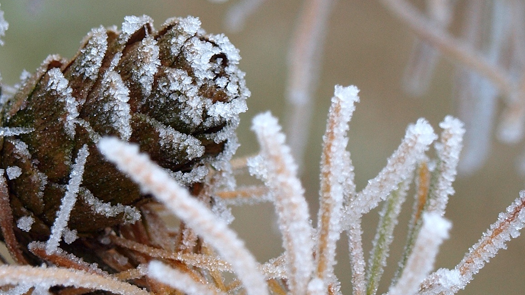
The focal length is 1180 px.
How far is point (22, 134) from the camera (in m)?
0.119
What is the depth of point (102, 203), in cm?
11.8
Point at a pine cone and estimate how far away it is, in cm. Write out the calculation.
Position in the image: (127, 105)
Edges: (9, 183), (238, 54)
Size in pixels = sqrt((238 - 9)^2 + (183 - 54)^2) = 263 px
Real size ≈ 2.6 cm
Distance = focal length * real size / size in pixels = 1180 * 2.6 / 263 = 11.7 cm
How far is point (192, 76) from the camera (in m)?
0.114
